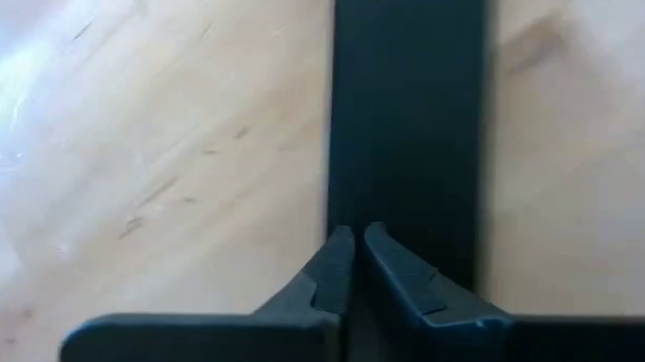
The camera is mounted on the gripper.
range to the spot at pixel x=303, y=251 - 0.125m
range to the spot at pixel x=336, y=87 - 0.123m
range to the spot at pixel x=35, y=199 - 0.158m
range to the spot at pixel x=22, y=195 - 0.159m
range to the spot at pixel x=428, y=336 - 0.052m
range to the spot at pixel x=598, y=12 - 0.103m
